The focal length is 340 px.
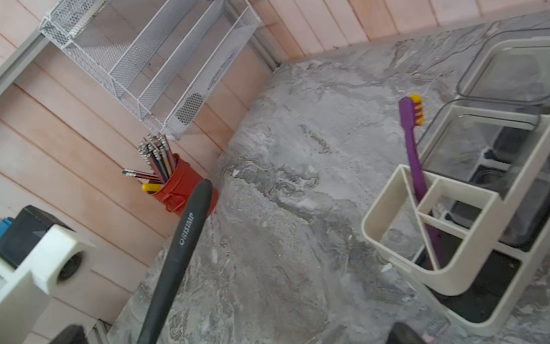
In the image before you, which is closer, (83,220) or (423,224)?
(423,224)

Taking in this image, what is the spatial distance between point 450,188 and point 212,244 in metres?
0.461

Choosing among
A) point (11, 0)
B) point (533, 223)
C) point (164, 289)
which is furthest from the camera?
point (11, 0)

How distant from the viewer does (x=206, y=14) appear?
685 millimetres

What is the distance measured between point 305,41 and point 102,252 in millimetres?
669

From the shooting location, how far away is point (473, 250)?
10.57 inches

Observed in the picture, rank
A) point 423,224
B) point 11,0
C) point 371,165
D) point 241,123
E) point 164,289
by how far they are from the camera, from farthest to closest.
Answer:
1. point 241,123
2. point 11,0
3. point 371,165
4. point 423,224
5. point 164,289

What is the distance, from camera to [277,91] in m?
0.827

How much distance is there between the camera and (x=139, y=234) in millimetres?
764

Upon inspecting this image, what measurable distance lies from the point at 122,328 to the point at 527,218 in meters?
0.694

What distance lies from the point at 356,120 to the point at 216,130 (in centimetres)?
37.5

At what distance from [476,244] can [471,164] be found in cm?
6.8

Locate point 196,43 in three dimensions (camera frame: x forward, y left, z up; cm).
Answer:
(69.3, 17.1, 25.7)

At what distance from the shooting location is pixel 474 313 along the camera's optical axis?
1.069 ft

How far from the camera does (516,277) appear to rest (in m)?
0.318

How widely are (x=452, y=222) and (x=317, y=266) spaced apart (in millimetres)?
216

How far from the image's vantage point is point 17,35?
22.87 inches

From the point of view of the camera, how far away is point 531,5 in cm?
48.8

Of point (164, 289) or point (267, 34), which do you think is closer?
point (164, 289)

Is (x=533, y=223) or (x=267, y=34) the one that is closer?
(x=533, y=223)

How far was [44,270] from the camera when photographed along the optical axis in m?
0.180

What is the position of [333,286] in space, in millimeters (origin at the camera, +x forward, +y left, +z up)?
(441, -69, -132)

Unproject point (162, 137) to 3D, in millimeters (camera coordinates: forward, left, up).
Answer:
(635, 222, 64)
